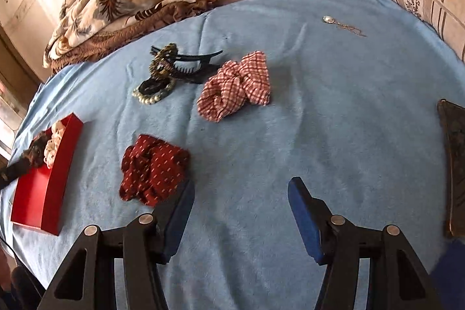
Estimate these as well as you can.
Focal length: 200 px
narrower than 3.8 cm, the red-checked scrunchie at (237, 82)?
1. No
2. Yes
1.
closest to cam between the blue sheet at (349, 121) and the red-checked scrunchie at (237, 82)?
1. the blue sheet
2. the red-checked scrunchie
1.
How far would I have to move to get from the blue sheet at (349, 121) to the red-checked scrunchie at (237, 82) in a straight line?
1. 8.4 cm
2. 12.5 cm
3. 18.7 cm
2.
